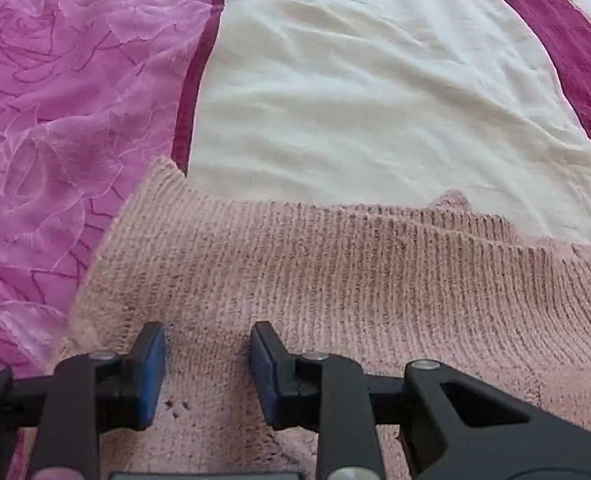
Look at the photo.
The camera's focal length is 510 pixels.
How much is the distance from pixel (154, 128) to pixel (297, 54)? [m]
0.108

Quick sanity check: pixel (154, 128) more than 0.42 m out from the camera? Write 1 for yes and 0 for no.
0

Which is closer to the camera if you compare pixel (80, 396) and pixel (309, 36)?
pixel (80, 396)

